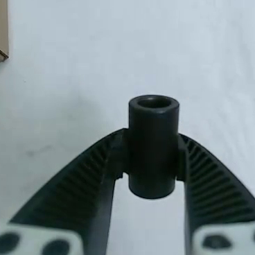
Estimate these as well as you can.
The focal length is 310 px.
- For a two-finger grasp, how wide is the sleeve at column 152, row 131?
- about 2.2 cm
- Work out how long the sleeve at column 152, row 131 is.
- about 4.3 cm
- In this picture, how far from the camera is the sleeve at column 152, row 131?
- about 12.1 cm
